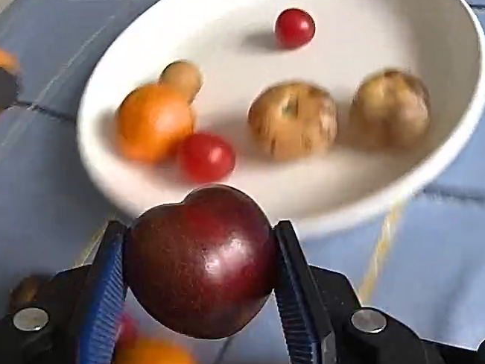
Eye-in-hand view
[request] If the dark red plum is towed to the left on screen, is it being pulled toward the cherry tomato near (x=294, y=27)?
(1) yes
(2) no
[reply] 2
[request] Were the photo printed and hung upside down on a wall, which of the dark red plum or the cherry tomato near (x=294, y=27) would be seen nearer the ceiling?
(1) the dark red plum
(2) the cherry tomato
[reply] 1
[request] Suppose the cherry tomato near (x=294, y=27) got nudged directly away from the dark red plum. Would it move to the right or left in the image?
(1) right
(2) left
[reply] 1
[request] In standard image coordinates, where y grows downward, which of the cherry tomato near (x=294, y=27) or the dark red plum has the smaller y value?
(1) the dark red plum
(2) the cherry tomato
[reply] 2
